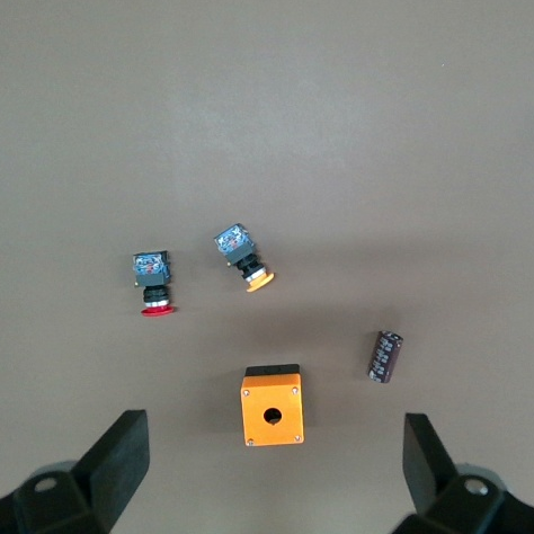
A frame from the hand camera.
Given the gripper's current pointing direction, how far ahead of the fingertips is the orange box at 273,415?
37.6 centimeters
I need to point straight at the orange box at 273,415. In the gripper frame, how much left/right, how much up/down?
3.2 centimeters left, then 17.7 centimeters down
